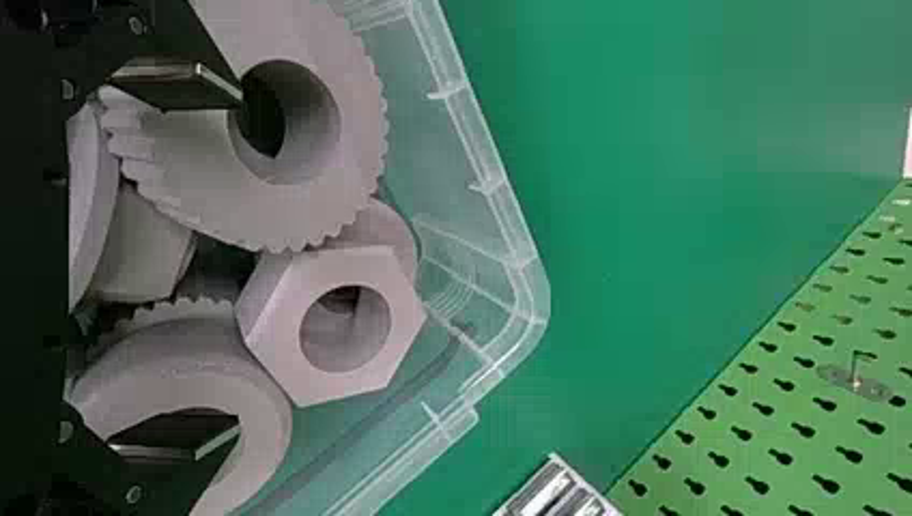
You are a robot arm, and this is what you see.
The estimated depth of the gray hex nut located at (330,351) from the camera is 26.9 centimeters.
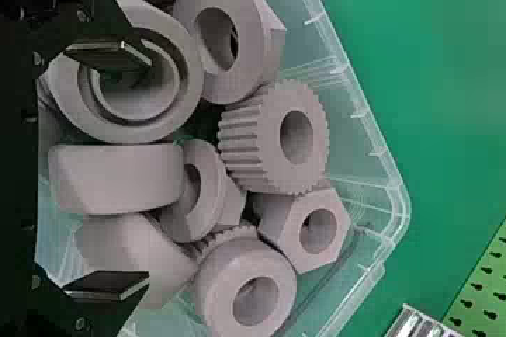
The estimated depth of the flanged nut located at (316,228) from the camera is 36.4 centimeters.
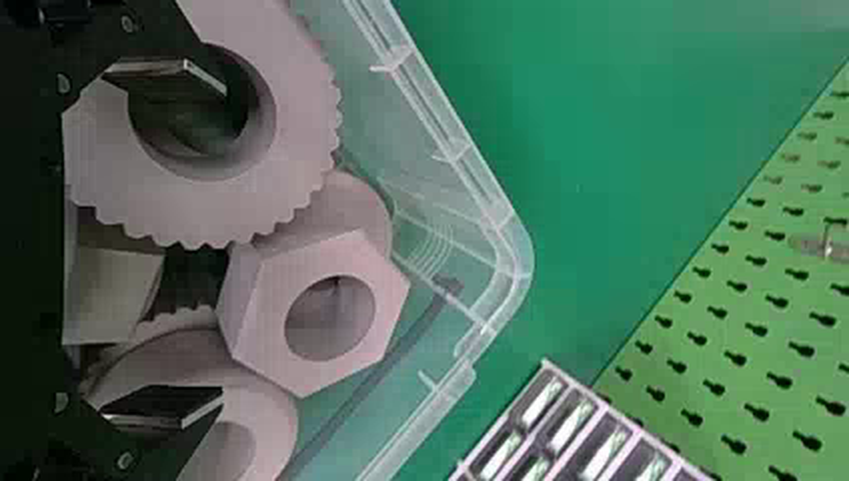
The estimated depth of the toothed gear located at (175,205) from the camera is 16.2 centimeters.
